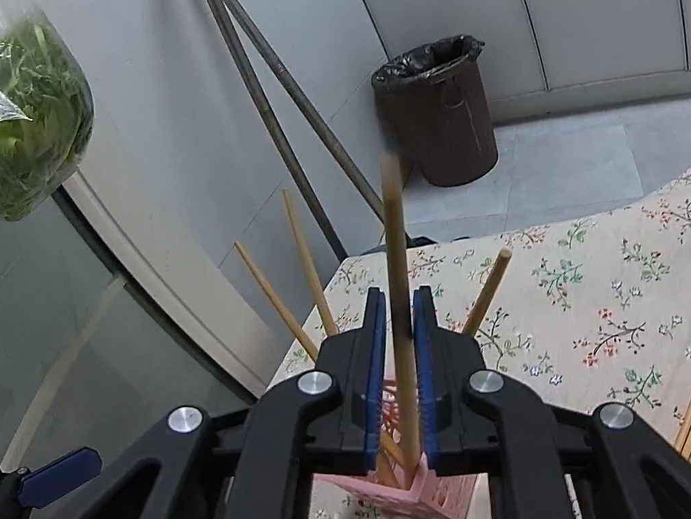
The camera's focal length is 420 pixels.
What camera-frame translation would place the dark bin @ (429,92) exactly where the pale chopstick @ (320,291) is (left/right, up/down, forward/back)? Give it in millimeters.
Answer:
left 114 millimetres; down 280 millimetres; back 617 millimetres
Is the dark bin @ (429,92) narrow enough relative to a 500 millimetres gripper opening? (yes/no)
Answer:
yes
